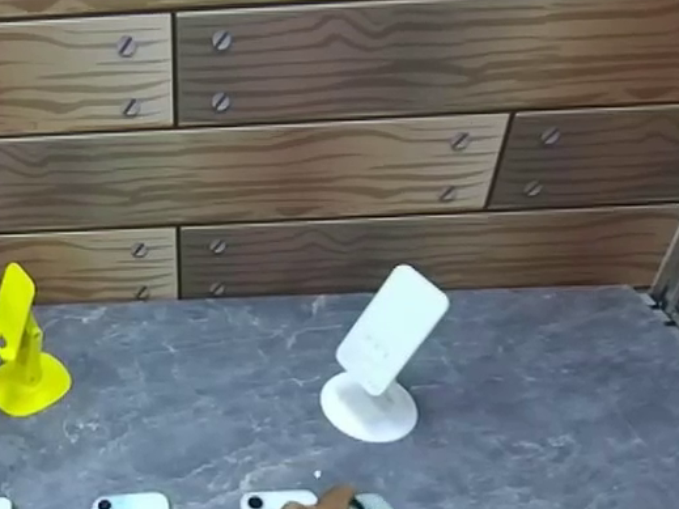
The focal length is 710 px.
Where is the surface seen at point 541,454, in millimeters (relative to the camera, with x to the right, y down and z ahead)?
(184, 191, 765)

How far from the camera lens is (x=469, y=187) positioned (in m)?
0.875

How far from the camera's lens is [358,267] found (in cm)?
90.8

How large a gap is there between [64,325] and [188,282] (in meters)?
0.161

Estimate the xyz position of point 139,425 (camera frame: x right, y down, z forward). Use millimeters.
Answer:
(-198, 176, 706)

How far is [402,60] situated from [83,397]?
48.1 cm

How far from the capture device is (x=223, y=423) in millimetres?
729

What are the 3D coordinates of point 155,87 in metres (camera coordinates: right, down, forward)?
(-0.181, -0.171, 0.706)

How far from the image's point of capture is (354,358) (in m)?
0.737

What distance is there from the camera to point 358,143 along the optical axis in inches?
32.03

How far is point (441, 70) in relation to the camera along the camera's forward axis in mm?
780

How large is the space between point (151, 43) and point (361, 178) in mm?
286

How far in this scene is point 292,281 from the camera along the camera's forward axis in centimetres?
89.8

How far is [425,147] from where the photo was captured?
831mm

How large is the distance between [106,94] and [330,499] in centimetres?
43.5

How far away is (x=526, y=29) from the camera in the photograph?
0.777 metres

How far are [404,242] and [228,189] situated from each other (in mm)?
225

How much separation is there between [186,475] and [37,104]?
401 mm
